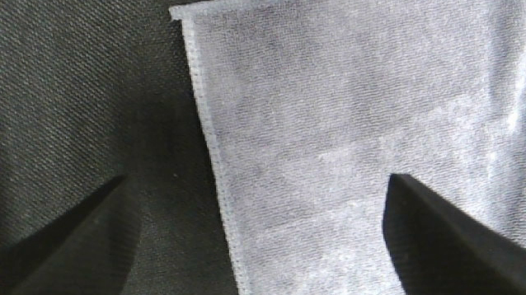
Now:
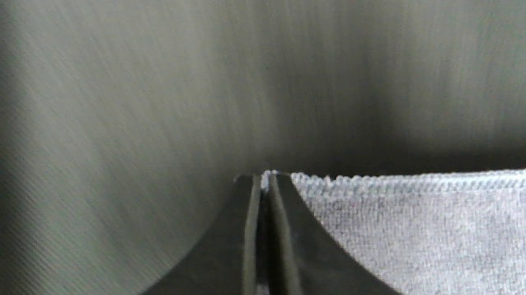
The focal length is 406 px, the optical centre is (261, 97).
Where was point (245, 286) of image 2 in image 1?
on the gripper
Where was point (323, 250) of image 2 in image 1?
on the gripper
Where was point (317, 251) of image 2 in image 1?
on the gripper
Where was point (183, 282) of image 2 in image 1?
on the gripper
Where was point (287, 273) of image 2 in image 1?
on the gripper
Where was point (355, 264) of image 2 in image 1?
on the gripper
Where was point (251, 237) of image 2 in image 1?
on the gripper
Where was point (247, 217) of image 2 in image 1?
on the gripper
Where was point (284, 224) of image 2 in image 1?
on the gripper
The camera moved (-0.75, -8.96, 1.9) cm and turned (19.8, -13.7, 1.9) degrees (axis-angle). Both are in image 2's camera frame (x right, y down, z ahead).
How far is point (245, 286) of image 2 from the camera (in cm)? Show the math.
Match in image 1: it moves with the camera, so can't triangulate
Depth ≈ 6.7 cm
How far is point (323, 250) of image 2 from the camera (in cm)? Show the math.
Match in image 1: it moves with the camera, so can't triangulate
Depth ≈ 7.8 cm
